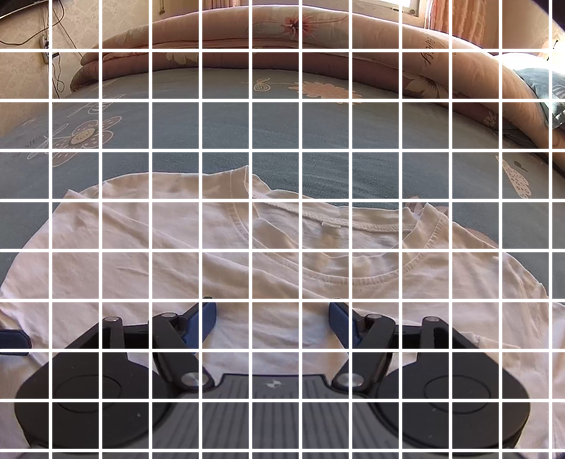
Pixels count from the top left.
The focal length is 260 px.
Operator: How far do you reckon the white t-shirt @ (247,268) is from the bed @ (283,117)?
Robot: 27 cm
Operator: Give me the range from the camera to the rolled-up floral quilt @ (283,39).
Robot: 54 cm
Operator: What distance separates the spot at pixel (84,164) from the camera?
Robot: 28 cm
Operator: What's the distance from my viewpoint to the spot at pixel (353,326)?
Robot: 10 cm
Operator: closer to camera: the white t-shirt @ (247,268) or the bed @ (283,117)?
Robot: the white t-shirt
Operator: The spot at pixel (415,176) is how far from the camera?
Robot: 26 cm
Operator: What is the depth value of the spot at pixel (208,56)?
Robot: 63 cm
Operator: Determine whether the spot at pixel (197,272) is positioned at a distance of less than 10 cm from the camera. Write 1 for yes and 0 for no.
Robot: 0
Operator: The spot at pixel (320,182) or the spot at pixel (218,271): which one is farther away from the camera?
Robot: the spot at pixel (320,182)
